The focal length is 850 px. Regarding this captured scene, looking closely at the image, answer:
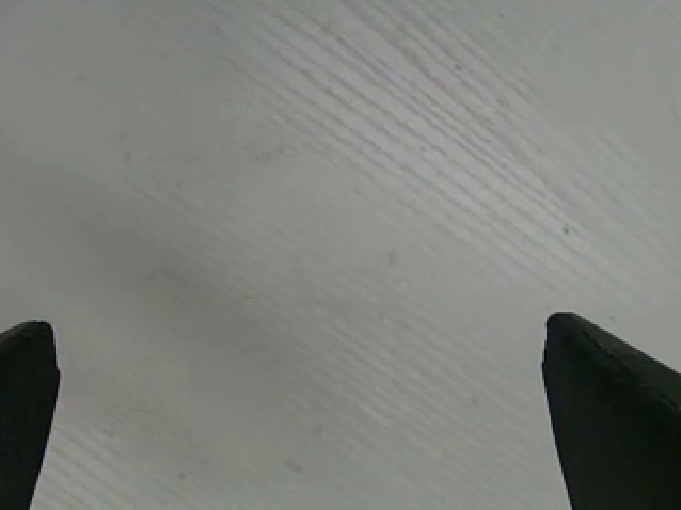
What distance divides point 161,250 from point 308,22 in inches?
3.38

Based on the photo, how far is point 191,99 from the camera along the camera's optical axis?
0.860 feet

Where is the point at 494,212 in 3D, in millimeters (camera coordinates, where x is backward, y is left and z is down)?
(-281, -51, -14)

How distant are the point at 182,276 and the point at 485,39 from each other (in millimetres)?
125

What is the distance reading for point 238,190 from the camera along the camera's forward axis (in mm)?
267

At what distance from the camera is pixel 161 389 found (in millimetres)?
270

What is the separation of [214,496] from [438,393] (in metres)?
0.081

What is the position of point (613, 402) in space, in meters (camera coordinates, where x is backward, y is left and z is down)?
(-0.113, -0.036, 0.019)

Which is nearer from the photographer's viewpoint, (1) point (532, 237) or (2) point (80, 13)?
(2) point (80, 13)

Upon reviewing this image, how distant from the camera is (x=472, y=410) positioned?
0.942 ft

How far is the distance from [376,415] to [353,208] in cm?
6.9

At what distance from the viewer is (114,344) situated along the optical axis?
0.266 m

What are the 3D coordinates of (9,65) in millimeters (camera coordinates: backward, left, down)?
(-253, 101, -58)

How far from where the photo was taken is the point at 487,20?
10.81 inches

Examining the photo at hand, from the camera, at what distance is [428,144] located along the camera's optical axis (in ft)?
0.904

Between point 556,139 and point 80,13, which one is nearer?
point 80,13

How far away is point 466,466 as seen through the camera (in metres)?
0.289

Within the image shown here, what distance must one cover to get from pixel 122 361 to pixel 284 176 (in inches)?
3.07

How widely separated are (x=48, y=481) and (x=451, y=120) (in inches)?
6.83

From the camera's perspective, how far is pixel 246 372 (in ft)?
0.898

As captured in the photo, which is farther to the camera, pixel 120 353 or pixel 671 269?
pixel 671 269
